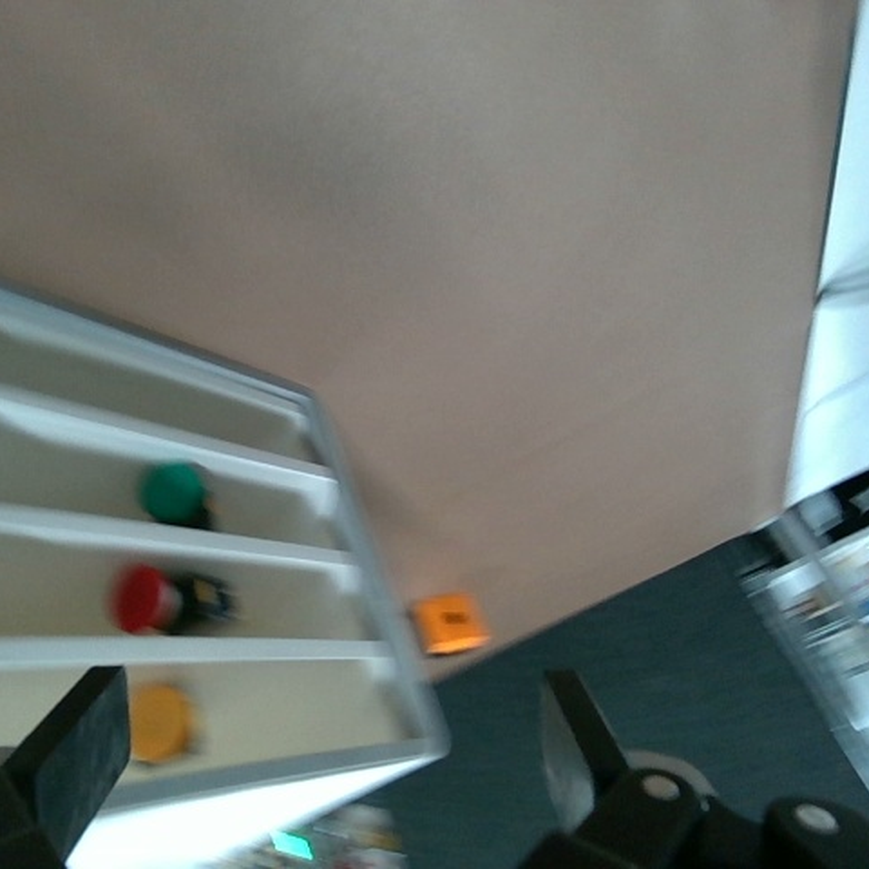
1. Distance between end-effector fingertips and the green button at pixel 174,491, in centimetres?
About 30.2 centimetres from the green button at pixel 174,491.
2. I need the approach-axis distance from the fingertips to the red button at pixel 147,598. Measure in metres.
The red button at pixel 147,598: 0.228 metres.
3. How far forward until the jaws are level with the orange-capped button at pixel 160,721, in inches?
That'd be 7.9 inches.
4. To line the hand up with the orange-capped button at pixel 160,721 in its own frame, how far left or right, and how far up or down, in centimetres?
The alignment correction needed for the orange-capped button at pixel 160,721 in the tool frame is 10.7 centimetres to the left and 10.5 centimetres down.
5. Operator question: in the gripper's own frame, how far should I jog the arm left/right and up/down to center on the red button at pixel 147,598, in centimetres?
The sideways and vertical offset from the gripper's axis to the red button at pixel 147,598 is 12.1 centimetres to the left and 4.6 centimetres down.
